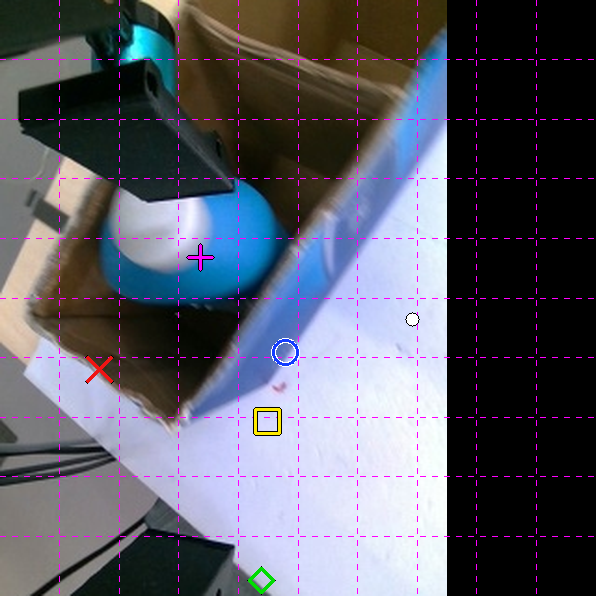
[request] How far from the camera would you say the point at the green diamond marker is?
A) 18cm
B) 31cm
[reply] B
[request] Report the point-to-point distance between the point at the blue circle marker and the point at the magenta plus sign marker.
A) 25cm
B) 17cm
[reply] B
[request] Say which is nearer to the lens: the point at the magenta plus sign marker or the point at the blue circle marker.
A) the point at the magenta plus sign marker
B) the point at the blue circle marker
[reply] A
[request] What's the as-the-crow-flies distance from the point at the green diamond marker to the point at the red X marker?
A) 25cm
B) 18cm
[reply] A
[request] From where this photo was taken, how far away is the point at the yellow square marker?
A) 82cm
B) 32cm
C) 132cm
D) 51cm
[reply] B
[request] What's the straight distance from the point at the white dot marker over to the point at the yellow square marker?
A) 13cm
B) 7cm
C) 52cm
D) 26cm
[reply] A
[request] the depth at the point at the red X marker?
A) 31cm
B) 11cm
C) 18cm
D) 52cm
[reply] C
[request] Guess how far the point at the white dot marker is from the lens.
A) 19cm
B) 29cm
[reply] B
